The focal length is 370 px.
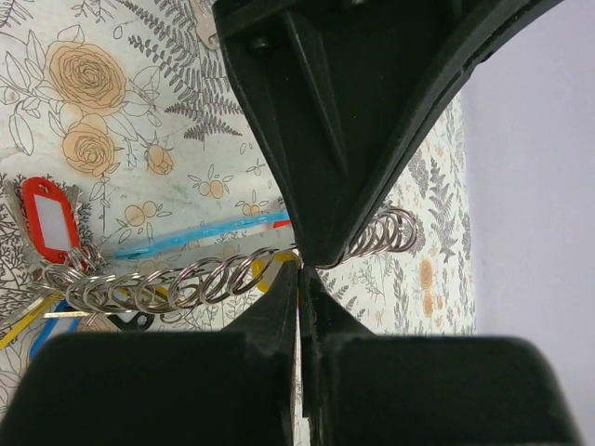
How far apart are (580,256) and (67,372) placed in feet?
2.180

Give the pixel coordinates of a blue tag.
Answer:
(61, 327)

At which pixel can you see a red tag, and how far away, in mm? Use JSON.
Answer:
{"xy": [51, 218], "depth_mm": 174}

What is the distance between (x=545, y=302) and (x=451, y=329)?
170 millimetres

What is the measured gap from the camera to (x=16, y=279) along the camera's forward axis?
0.169 m

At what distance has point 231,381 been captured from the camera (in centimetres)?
3.2

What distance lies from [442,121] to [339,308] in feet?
1.787

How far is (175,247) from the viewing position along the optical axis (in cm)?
22.8

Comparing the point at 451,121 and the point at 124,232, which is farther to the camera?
the point at 451,121

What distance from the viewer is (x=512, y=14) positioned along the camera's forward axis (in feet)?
0.274

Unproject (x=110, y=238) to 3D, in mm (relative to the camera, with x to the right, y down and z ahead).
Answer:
(-106, 6, 201)

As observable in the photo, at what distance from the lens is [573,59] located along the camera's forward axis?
54.3 centimetres

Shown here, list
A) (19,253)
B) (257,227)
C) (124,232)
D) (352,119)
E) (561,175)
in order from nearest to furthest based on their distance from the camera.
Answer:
(352,119) → (19,253) → (124,232) → (257,227) → (561,175)

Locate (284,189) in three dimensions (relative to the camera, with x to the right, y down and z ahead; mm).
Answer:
(-6, -13, 120)

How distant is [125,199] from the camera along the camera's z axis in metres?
0.209

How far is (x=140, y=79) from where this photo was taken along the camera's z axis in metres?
0.220

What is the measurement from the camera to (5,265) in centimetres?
16.7

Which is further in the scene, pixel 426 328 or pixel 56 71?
pixel 426 328

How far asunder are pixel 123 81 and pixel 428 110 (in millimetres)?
188
